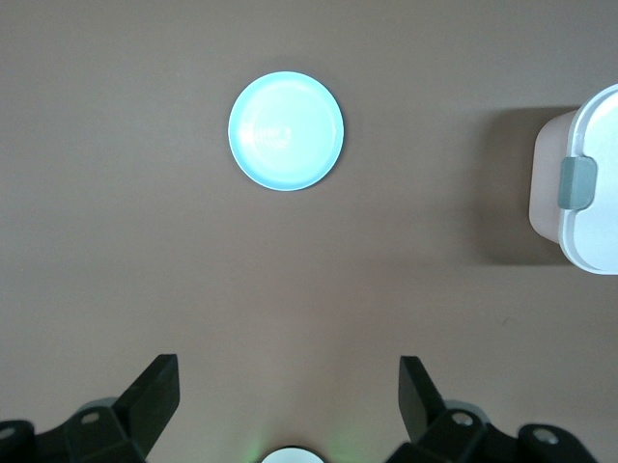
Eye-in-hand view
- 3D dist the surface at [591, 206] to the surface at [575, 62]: 10.4 in.
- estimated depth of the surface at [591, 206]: 18.2 in.
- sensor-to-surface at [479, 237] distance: 24.8 in.
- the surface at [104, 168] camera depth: 25.2 in.
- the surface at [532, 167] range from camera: 23.8 in.
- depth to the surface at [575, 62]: 22.6 in.
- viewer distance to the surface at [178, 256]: 26.1 in.
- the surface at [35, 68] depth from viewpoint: 24.2 in.
